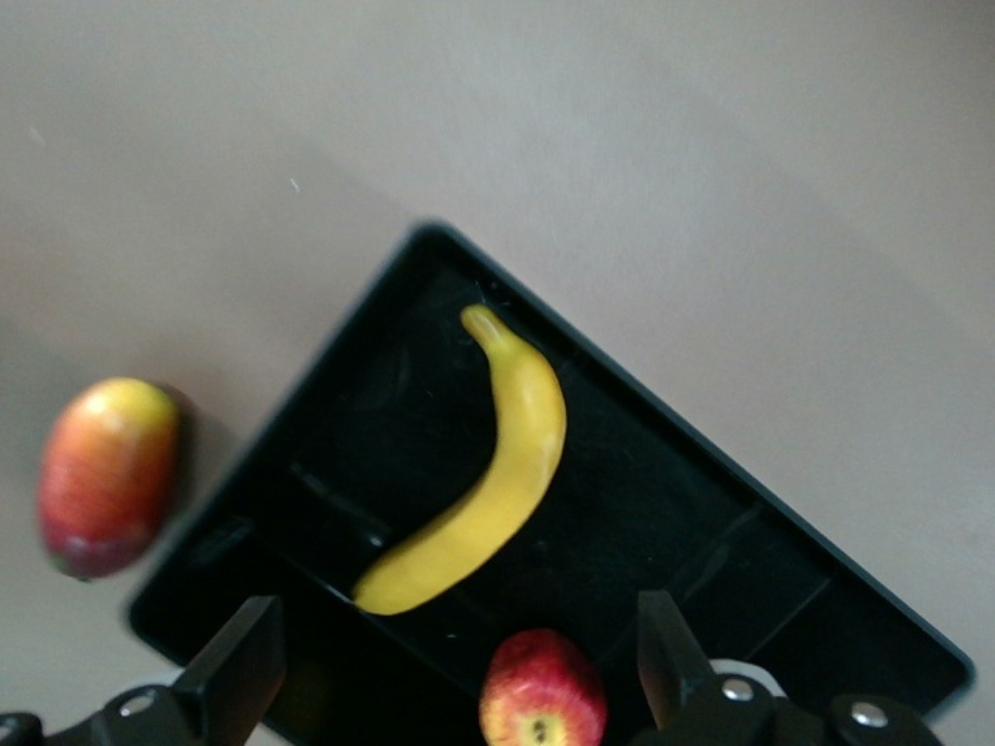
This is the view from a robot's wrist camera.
The horizontal and vertical correction to target the apple is 29 millimetres to the right and 119 millimetres down.
The forward offset of the apple from the gripper's fingertips along the approach axis is 145 millimetres.
The distance separating the red-yellow fruit from the fingertips is 252 millimetres.
The distance from the fingertips to the banana is 156 millimetres.
